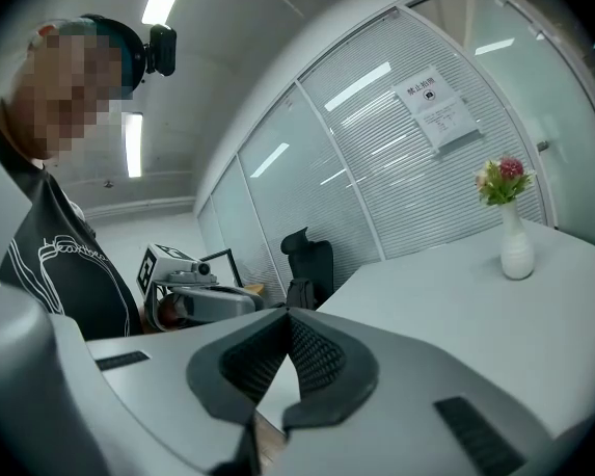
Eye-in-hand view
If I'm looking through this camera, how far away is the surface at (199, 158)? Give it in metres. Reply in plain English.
Around 2.64 m.
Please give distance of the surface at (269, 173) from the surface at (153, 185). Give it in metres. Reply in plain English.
Just about 3.28 m.
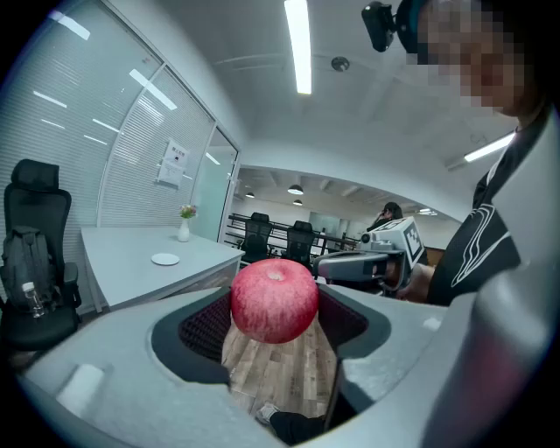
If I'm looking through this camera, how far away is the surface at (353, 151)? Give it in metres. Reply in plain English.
Around 2.37 m.
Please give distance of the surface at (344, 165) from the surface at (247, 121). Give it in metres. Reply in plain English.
Just about 2.30 m.
